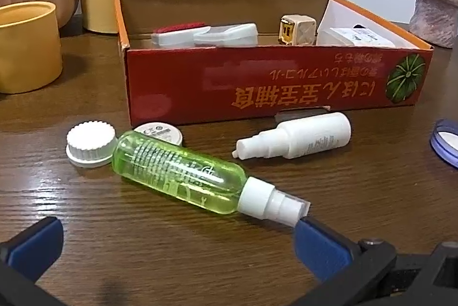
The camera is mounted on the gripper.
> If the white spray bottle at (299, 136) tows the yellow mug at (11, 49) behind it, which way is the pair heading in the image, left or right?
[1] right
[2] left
1
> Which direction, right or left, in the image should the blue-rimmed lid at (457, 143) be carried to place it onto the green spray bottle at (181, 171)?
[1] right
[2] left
2
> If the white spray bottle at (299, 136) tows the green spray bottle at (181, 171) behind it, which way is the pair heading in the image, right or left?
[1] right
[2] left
1
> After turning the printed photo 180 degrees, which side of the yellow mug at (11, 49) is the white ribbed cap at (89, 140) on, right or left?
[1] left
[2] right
1
